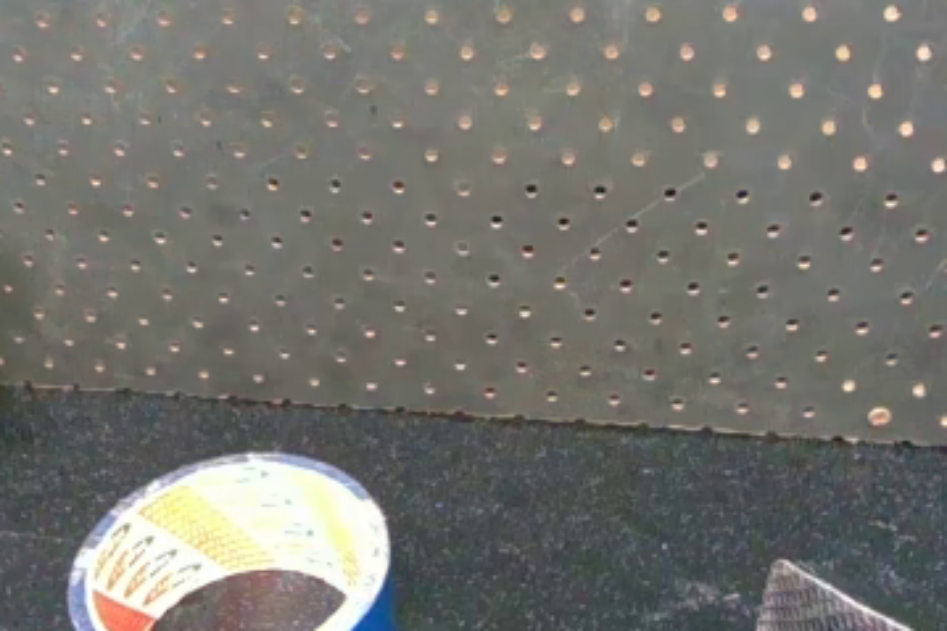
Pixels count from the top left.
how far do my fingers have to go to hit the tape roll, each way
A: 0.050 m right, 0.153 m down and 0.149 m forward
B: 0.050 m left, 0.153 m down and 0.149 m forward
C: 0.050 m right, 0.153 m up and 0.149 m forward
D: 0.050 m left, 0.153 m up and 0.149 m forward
B
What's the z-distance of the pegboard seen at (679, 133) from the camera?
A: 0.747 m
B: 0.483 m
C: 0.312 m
C
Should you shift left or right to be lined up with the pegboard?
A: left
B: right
B
